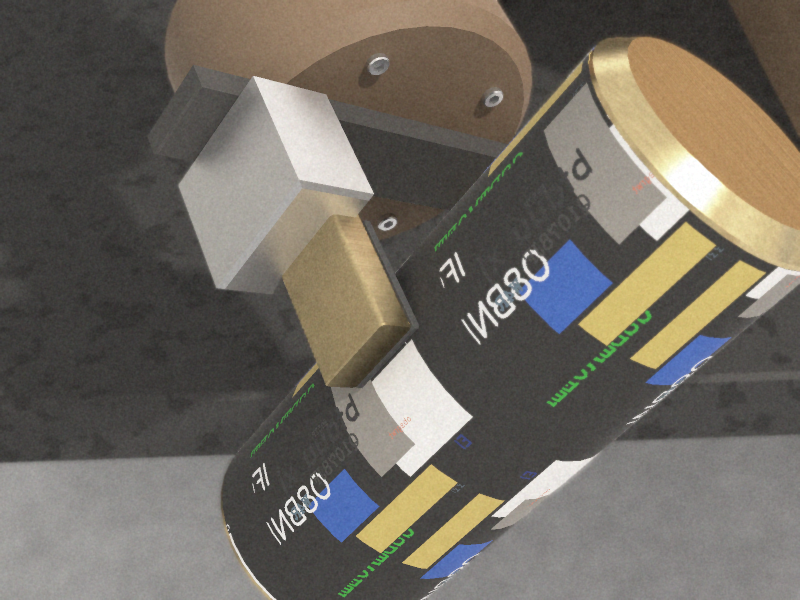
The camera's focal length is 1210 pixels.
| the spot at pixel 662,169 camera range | 184 mm |
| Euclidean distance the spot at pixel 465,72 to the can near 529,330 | 80 mm |
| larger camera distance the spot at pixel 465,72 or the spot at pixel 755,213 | the spot at pixel 465,72 |
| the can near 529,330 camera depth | 203 mm |
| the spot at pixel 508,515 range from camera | 234 mm |
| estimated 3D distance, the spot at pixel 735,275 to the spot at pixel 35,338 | 302 mm |
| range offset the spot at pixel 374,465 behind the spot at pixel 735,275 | 38 mm |
